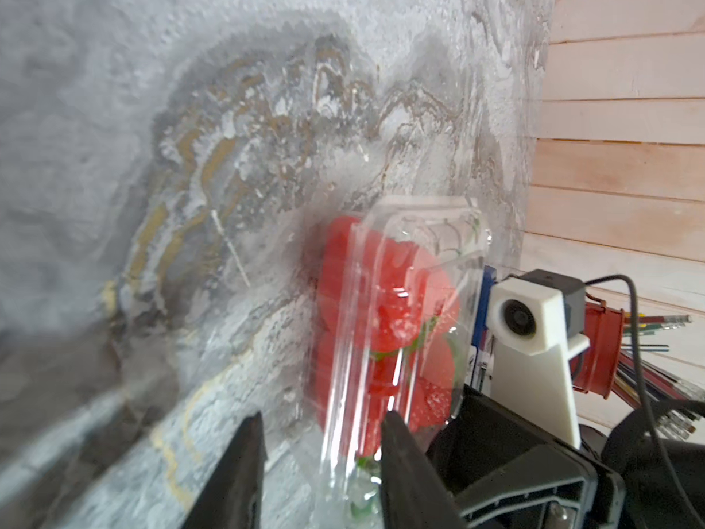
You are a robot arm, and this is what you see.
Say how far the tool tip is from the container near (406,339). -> 2.1 inches.
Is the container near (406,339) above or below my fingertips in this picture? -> Above.
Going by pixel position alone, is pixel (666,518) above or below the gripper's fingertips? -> Below.
